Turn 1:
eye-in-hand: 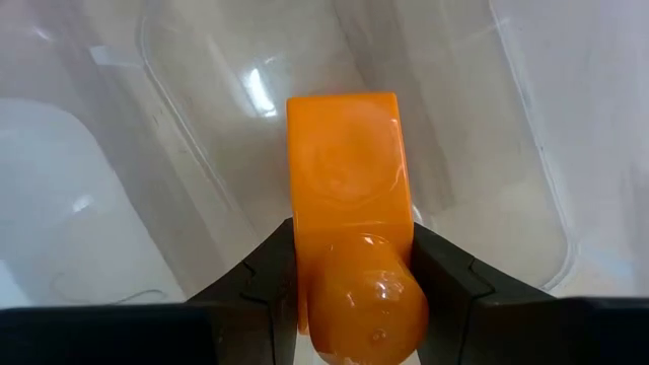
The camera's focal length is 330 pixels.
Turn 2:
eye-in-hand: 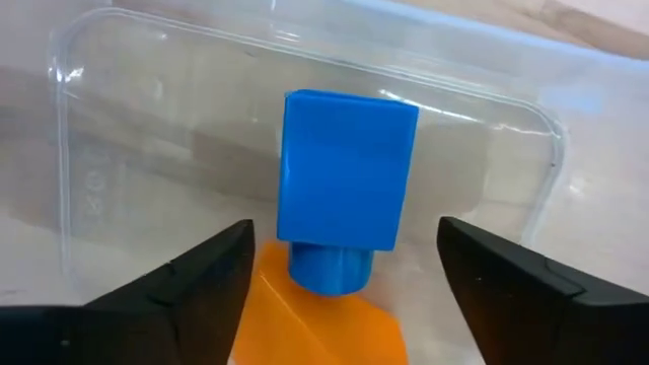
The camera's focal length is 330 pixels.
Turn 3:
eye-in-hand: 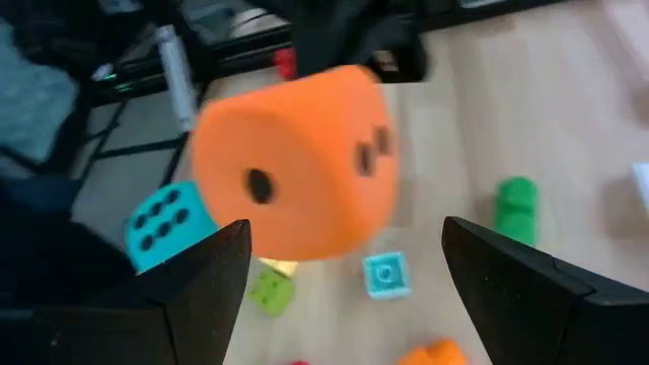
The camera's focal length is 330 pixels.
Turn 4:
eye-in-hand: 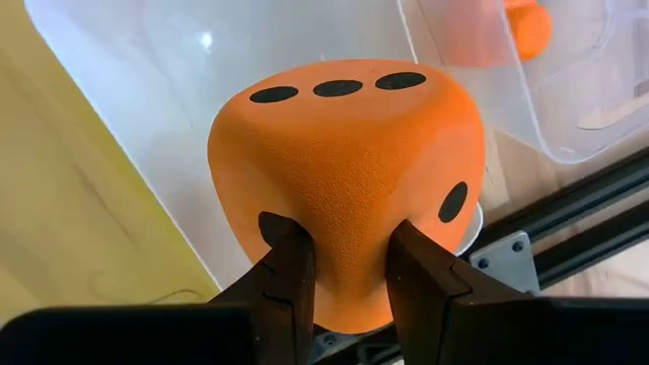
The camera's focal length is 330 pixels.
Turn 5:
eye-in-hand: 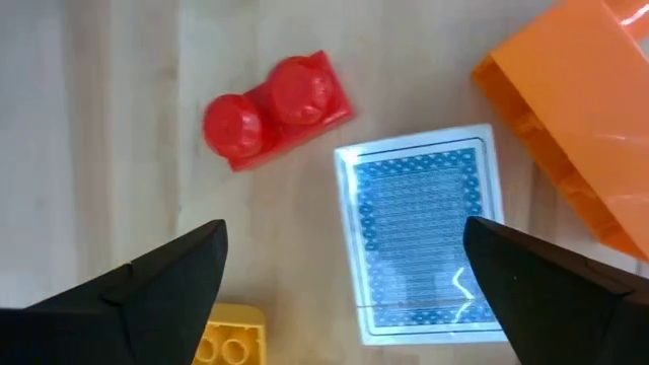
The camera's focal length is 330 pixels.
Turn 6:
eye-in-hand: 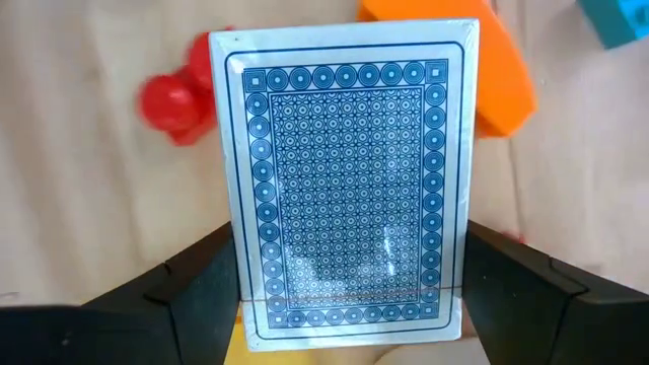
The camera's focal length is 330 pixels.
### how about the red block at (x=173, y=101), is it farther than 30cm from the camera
No.

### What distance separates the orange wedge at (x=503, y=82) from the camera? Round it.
15cm.

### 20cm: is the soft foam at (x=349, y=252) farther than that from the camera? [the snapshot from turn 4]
No.

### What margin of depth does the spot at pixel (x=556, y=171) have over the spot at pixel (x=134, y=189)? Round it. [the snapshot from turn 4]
6cm.

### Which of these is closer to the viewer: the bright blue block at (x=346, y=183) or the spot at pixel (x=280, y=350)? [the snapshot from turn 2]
The bright blue block at (x=346, y=183).

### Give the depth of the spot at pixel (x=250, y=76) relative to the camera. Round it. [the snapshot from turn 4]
21cm.

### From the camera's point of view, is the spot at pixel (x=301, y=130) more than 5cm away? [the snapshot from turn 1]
Yes.

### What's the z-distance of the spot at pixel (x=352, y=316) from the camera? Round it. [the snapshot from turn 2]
11cm.

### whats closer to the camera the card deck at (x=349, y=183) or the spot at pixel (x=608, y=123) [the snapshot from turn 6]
The card deck at (x=349, y=183).

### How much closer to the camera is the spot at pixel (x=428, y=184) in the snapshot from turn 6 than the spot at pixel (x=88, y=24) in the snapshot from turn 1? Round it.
3cm.

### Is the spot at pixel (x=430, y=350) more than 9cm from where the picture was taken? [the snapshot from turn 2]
Yes.

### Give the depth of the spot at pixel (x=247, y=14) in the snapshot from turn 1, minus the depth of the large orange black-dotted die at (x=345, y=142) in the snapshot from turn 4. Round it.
3cm.

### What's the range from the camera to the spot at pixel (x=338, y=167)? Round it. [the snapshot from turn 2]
8cm.

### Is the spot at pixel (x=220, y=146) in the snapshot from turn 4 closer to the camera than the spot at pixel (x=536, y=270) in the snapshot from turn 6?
No.

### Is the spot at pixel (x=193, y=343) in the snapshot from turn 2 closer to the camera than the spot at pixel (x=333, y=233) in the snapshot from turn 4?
Yes.

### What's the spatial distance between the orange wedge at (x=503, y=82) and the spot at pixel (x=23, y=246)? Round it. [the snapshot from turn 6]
29cm.

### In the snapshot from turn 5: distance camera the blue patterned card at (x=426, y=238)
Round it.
14cm.

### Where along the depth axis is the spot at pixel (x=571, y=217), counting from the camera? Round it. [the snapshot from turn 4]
27cm.

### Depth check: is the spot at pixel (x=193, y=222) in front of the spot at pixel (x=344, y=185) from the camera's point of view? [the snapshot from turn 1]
No.

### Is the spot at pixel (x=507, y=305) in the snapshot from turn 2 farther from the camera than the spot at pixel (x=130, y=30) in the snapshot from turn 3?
No.

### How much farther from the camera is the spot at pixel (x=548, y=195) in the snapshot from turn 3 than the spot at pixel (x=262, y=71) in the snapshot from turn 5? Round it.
11cm.

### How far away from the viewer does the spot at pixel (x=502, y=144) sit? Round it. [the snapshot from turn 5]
15cm.

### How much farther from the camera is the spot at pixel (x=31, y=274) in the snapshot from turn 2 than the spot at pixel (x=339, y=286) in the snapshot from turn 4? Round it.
4cm.

